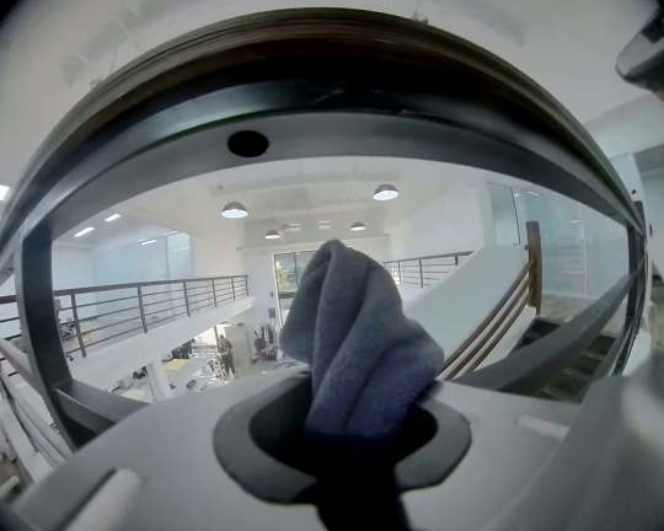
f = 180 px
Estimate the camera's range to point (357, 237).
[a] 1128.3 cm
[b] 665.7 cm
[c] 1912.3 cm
[b]
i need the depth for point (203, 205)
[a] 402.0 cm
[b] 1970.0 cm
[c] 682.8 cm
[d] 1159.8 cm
[a]
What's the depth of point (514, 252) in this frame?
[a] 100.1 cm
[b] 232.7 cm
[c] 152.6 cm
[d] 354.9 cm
[c]
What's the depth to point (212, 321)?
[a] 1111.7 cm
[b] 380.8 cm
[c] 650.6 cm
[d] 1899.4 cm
[b]
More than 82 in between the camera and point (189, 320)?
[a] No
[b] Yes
[b]
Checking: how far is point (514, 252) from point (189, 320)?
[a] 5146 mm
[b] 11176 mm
[a]
